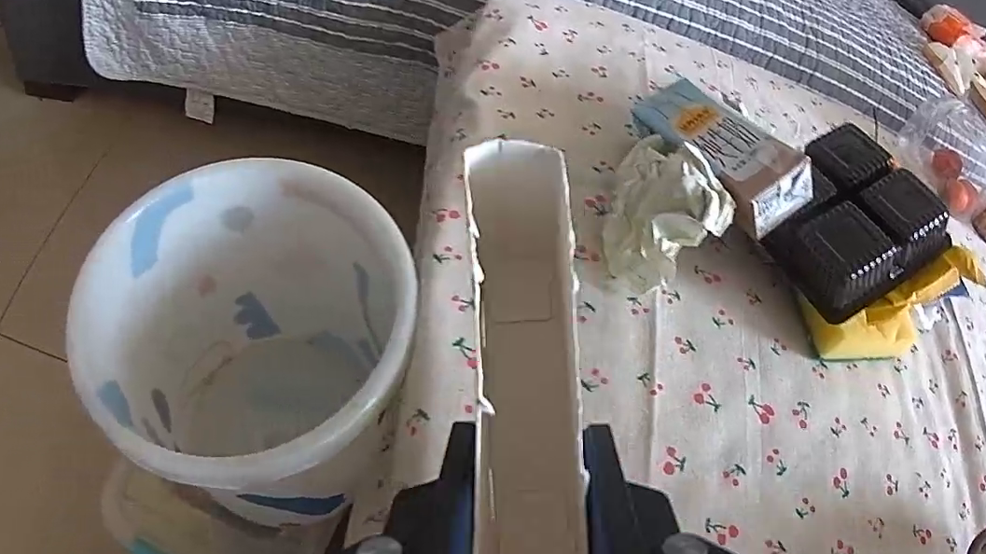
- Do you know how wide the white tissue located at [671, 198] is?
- 2.9 inches
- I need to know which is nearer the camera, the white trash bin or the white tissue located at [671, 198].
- The white tissue
